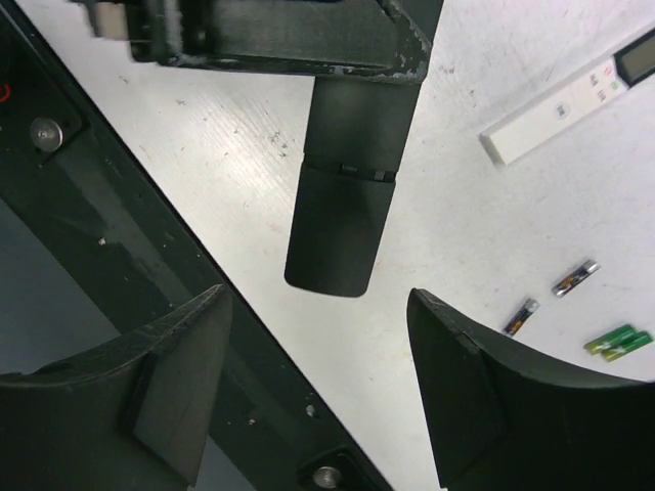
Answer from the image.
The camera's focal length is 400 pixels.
Input: Is it the case that the spot at pixel (437, 310) is closer to the camera than the spot at pixel (623, 207)? (Y/N)
Output: Y.
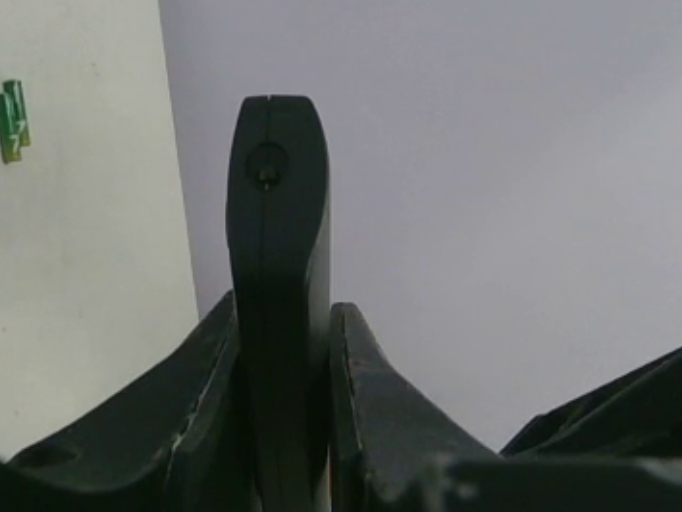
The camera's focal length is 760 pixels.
Input: Is it the case that the spot at pixel (139, 8) is closer to the camera than the spot at pixel (282, 428)? (Y/N)
Output: N.
